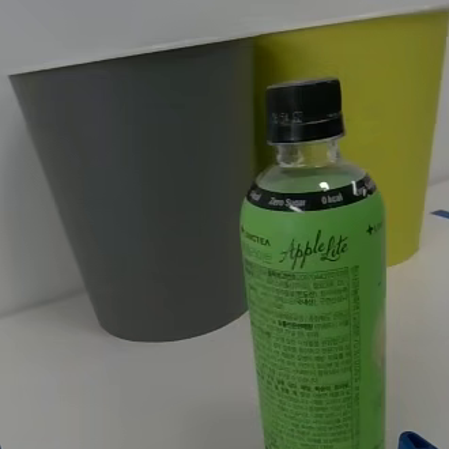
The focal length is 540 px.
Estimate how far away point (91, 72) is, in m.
0.346
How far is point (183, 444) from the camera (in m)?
0.340
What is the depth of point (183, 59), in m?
0.354
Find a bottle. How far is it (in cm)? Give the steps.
Pixel: (313, 365)
Edges: (246, 293), (385, 293)
Span in the image = 385 − 246 = 139 px
True span ≈ 6.1 cm
Distance from the camera = focal length × true span / span in the image = 540 × 6.1 / 139 = 23.7 cm
